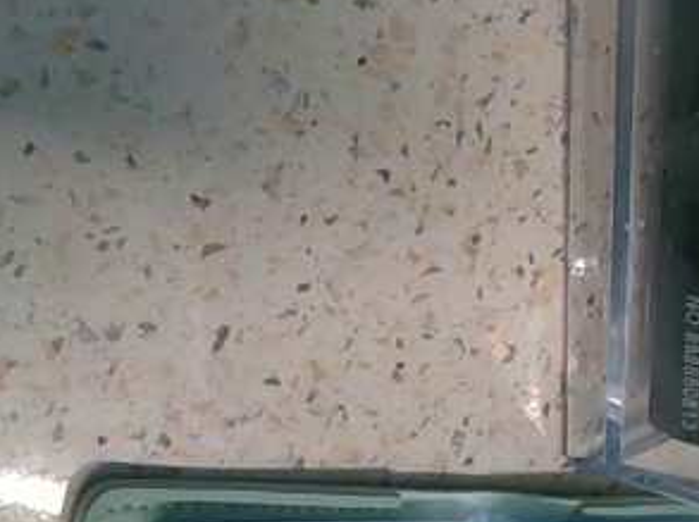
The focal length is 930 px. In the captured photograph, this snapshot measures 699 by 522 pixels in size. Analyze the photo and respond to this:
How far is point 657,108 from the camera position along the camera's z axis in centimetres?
16.8

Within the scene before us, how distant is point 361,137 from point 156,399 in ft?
0.164

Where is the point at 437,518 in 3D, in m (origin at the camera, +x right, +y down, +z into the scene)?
(0.015, 0.046, 0.171)

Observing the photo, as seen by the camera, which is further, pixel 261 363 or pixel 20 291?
pixel 261 363

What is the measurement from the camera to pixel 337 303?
0.149 metres

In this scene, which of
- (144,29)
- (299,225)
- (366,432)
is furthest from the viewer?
(366,432)

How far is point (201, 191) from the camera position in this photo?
0.130 m

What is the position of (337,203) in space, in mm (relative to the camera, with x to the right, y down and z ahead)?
(-2, -9, 143)

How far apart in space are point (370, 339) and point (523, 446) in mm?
47

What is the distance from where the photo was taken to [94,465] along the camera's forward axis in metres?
0.134

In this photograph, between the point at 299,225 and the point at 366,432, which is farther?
the point at 366,432

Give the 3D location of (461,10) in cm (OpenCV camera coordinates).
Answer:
(1.7, -3.8, 14.5)

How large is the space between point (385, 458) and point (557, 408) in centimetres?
3.9

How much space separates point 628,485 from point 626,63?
89mm

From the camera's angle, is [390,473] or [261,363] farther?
[390,473]

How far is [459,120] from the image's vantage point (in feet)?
0.496

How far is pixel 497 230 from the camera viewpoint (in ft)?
0.533

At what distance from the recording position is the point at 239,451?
14.8 cm

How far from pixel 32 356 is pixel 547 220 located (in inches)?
3.61

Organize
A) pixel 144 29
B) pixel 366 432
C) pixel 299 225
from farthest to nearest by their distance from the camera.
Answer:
pixel 366 432 > pixel 299 225 > pixel 144 29

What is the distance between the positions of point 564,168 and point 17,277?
95 millimetres

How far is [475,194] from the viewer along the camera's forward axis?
15.8cm

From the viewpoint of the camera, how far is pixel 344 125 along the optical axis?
0.140 m
